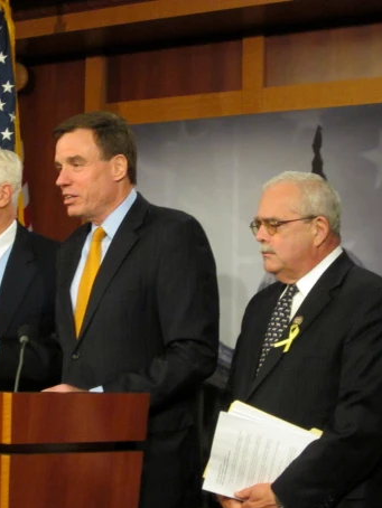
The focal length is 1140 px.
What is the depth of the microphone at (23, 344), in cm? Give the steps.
Edges: (24, 325), (18, 391)
Real size parallel to the image plane ~ 14.8 cm
Size in pixels = sqrt((24 - 18)**2 + (391 - 325)**2) = 66 px
Distance = focal length * real size / size in pixels = 1140 * 14.8 / 66 = 255.6 cm
